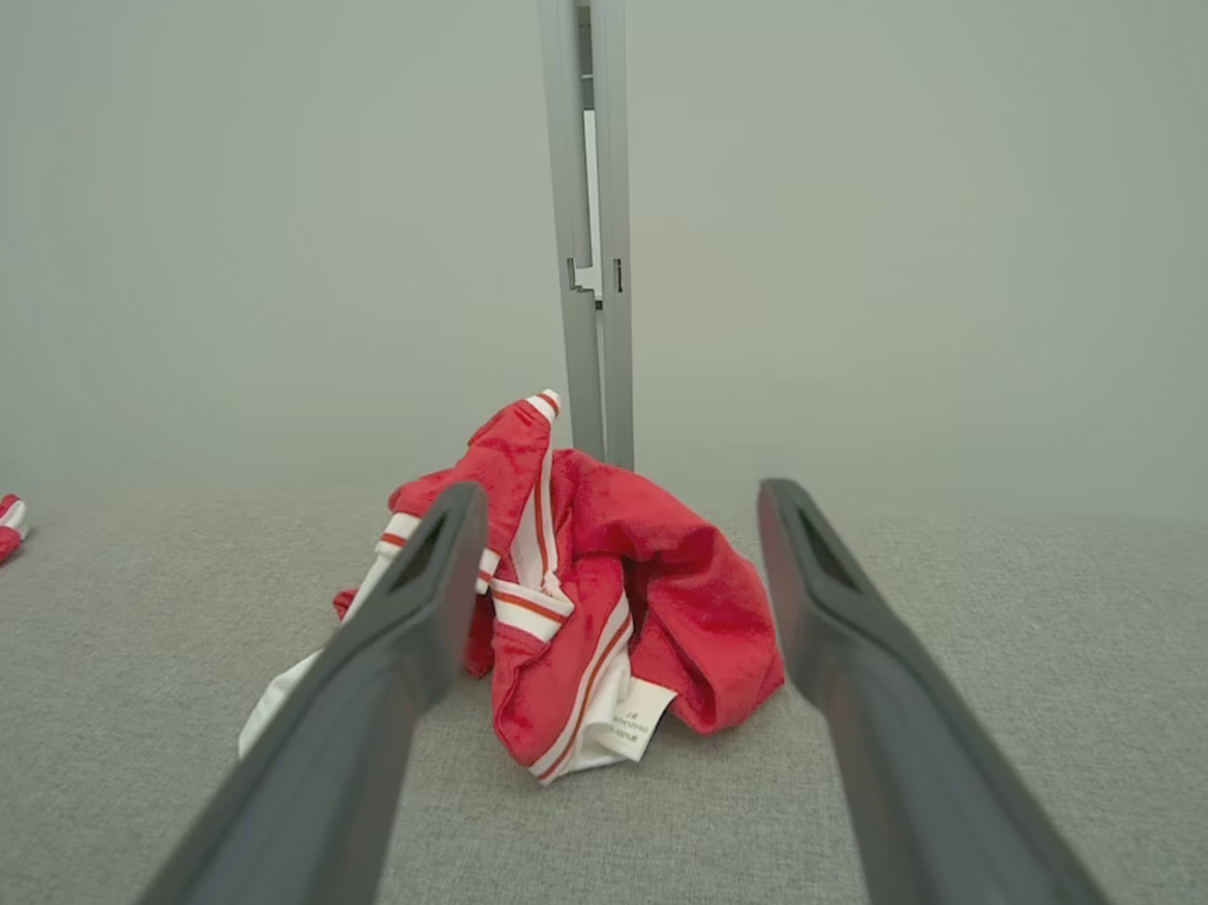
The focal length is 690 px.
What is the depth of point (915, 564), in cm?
40.7
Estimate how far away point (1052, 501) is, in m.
0.750
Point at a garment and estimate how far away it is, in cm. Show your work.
Location: (625, 630)
Edges: (493, 701), (667, 492)
Apparent size = √((667 - 493)² + (701 - 492)²) = 272 px
Real size ≈ 11.6 cm
Depth = focal length · real size / apparent size = 690 · 11.6 / 272 = 29.4 cm
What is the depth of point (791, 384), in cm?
75.9
